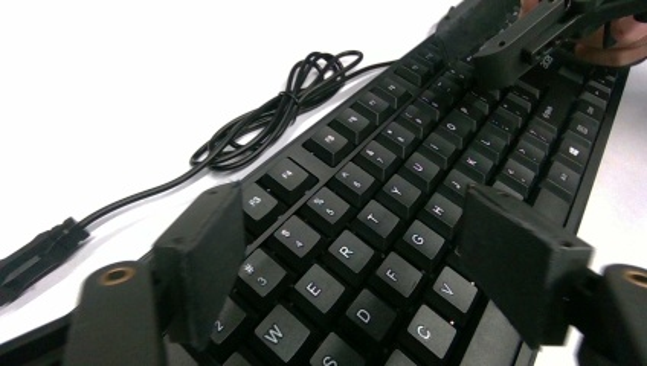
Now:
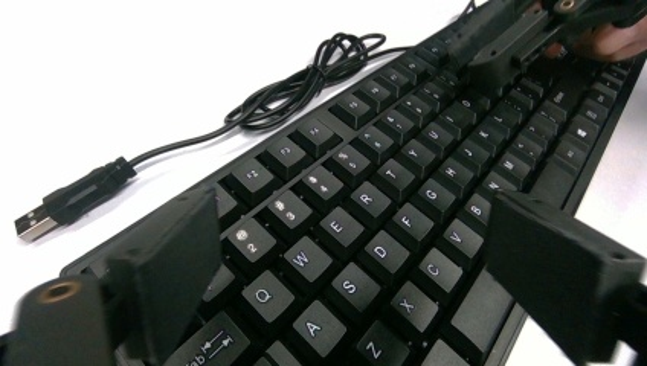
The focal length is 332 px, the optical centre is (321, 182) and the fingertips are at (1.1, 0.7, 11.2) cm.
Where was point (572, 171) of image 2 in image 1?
[567, 197]
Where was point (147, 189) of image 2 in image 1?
[103, 249]
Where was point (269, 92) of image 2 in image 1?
[240, 124]
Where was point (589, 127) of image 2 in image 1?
[580, 143]
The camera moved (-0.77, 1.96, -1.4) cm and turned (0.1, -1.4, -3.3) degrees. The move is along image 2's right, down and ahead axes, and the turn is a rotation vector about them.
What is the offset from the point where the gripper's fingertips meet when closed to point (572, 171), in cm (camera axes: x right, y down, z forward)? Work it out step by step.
Match in image 1: (567, 197)
Lens distortion: small
Without the rotation = (567, 197) rotated by (-0.1, 1.4, 3.3) degrees = (579, 213)
Disparity in y = 213 − 171 = 42 px
Pixels from centre = 213 − 182 = 31 px
Depth = (focal length × move down − pixels from centre × move ahead) / disparity = (332 × 1.96 − 31 × (-1.4)) / 42 = (650.72 − (-43.4)) / 42 = 694.12 / 42 = 16.5 cm
Right of the camera ≈ 12.7 cm
Down from the camera ≈ -0.5 cm
Offset = (right, down, depth) − fingertips = (12.7, -0.5, 16.5) − (1.1, 0.7, 11.2) = (11.6, -1.2, 5.3) cm
Between the fingers? no
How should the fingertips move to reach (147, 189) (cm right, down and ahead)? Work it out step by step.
Match in image 1: (103, 249)
Lens distortion: small
Without the rotation = (103, 249) rotated by (-0.1, 1.4, 3.3) degrees = (111, 236)
Disparity in y = 236 − 189 = 47 px
Pixels from centre = 236 − 182 = 54 px
Depth = (focal length × move down − pixels from centre × move ahead) / disparity = (332 × 1.96 − 54 × (-1.4)) / 47 = (650.72 − (-75.6)) / 47 = 726.32 / 47 = 15.5 cm
Right of the camera = (x − centre x) × depth / focal length = (147 − 321) × 15.5 / 332 = -8.1 cm
Down from the camera = (y − centre y) × depth / focal length = (189 − 182) × 15.5 / 332 = 0.3 cm
Offset = (right, down, depth) − fingertips = (-8.1, 0.3, 15.5) − (1.1, 0.7, 11.2) = (-9.2, -0.4, 4.3) cm
Between the fingers? no
